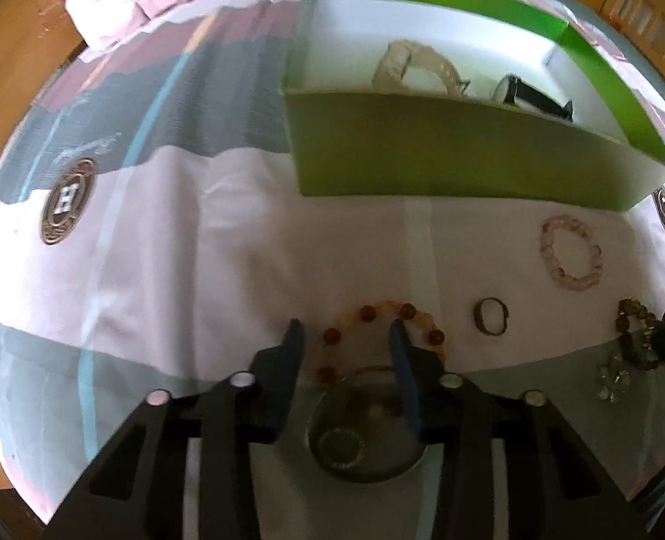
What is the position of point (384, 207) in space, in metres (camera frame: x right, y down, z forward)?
(0.027, -0.033, 0.147)

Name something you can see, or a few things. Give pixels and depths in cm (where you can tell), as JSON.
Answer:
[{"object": "round grey disc", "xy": [368, 429], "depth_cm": 11.7}, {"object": "small ring", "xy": [490, 316]}, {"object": "pink bead bracelet", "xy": [571, 253]}, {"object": "amber-and-red bead bracelet", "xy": [372, 314]}, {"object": "pale bracelet", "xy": [415, 61]}, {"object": "green box", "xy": [438, 157], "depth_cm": 11.6}]

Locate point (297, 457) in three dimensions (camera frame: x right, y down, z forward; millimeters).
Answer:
(-17, 88, 113)

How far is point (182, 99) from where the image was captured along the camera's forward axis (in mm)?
180

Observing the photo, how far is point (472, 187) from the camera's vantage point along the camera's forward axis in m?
0.139

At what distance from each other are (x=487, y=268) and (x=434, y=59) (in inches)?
5.99

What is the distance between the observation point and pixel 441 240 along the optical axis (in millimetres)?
142

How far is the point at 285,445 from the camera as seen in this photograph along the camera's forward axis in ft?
0.377

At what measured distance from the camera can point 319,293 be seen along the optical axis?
136mm

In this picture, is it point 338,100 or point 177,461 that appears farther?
point 338,100

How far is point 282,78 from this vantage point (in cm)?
8.6

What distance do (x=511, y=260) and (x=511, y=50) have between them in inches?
9.84

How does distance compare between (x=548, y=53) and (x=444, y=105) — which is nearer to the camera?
(x=444, y=105)

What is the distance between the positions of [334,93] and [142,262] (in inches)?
5.37

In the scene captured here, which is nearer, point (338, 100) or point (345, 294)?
point (338, 100)

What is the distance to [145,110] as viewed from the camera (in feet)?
0.595

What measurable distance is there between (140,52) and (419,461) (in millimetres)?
474

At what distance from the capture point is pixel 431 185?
13.9 centimetres
